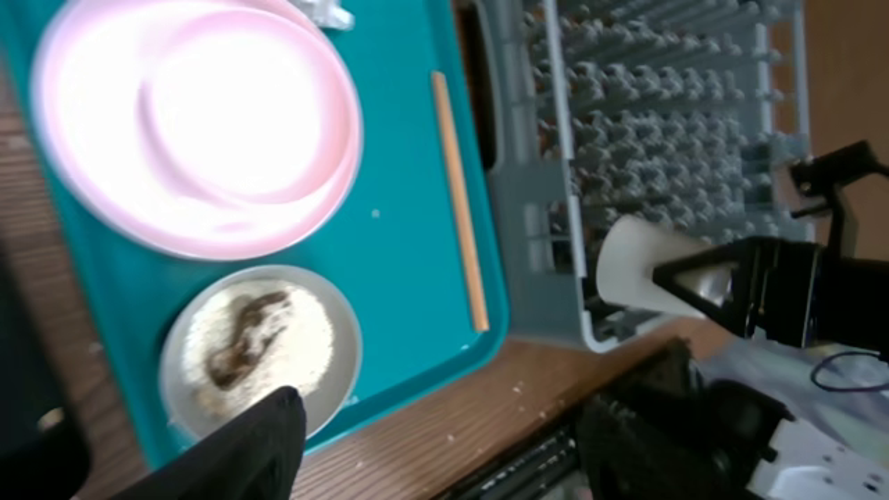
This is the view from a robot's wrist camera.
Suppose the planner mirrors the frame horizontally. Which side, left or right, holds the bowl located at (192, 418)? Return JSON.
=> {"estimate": "right"}
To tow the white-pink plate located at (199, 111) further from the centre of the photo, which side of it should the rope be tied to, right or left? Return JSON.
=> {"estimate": "left"}
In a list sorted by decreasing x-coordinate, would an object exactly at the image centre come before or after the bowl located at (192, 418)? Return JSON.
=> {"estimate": "before"}
